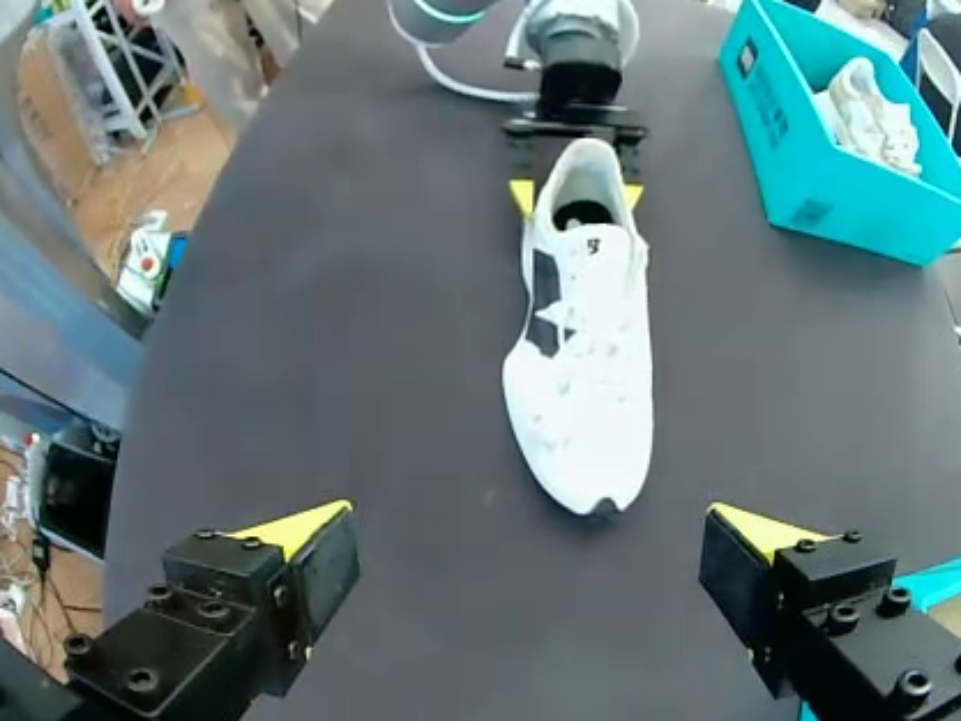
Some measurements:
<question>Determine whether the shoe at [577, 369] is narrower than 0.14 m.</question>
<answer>Yes</answer>
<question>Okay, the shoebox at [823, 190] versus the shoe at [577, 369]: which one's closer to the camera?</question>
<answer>The shoe</answer>
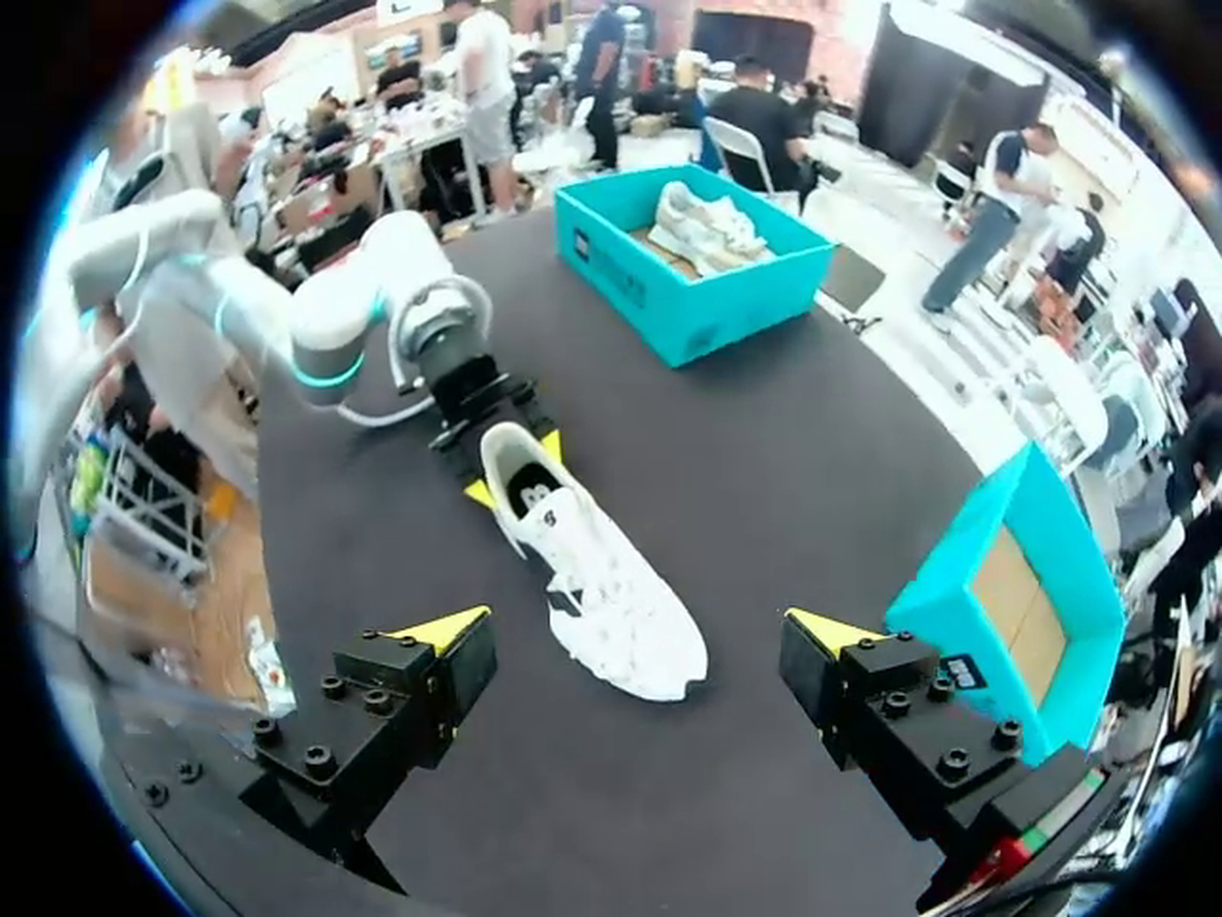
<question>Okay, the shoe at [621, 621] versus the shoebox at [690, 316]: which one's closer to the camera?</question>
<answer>The shoe</answer>
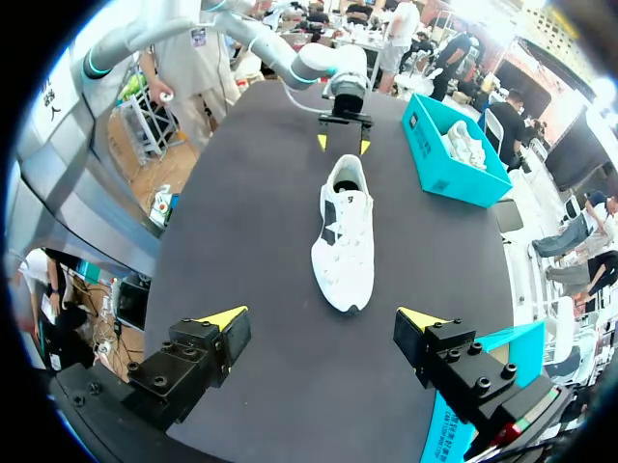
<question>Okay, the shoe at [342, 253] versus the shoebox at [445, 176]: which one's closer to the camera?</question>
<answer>The shoe</answer>
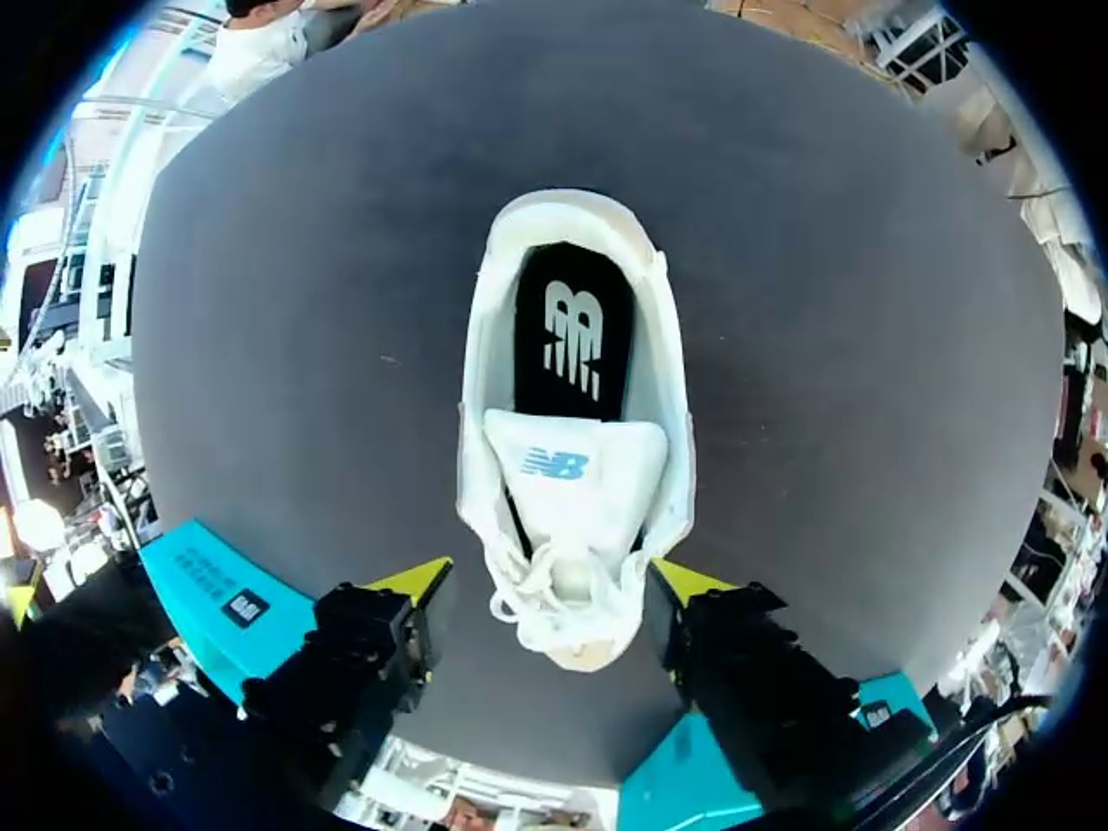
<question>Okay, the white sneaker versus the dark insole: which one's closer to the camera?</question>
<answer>The white sneaker</answer>
